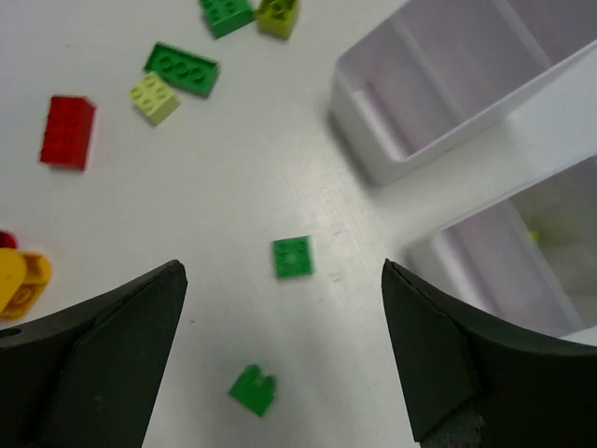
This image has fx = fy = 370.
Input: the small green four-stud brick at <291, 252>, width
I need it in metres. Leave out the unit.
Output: 0.030
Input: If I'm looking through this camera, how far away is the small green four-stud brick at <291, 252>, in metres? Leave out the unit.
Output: 0.300
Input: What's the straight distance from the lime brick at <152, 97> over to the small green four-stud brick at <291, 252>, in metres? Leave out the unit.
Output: 0.185
